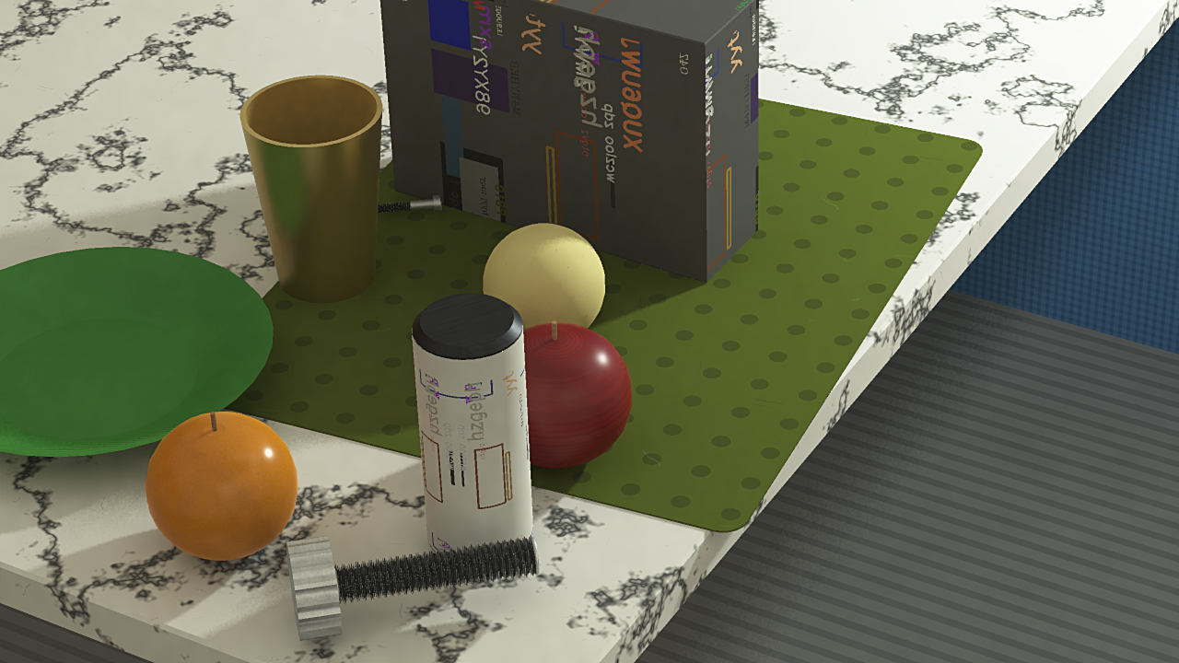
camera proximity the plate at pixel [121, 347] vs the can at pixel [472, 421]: can
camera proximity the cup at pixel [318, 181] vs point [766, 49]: cup at pixel [318, 181]
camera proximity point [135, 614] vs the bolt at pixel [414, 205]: point [135, 614]
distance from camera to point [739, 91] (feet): 5.4
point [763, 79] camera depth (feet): 6.1
